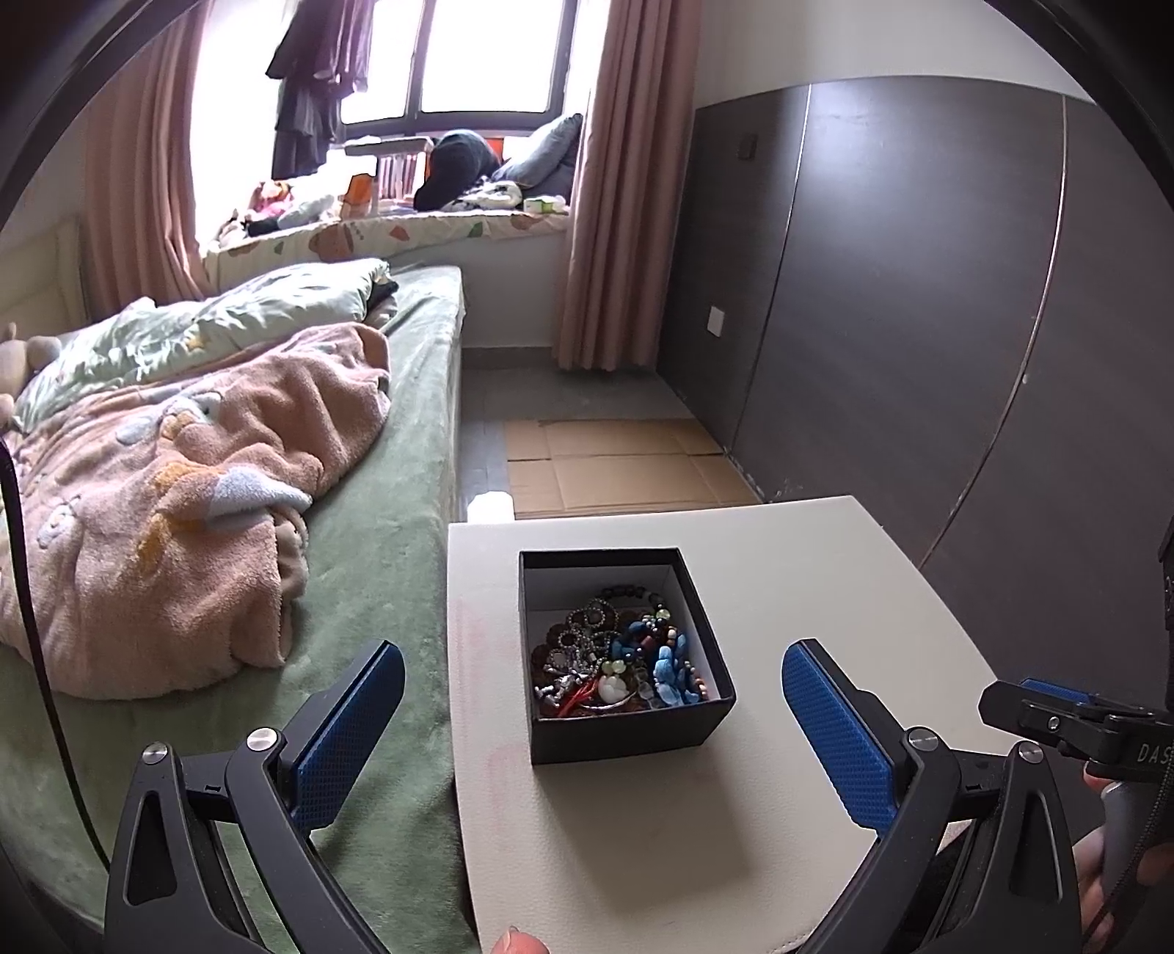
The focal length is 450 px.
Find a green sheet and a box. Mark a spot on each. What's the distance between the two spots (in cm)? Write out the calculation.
Green sheet: at (376, 534), depth: about 34.4 cm
Box: at (560, 581), depth: about 28.5 cm
Offset across the image: about 15.9 cm
Depth offset = 34.4 - 28.5 = 5.9 cm
Straight-line distance = sqrt(offset across the image^2 + depth offset^2) = sqrt(15.9^2 + 5.9^2) = 17.0 cm
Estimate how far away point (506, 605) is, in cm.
30.8
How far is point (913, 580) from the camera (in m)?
0.36
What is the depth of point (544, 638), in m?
0.27
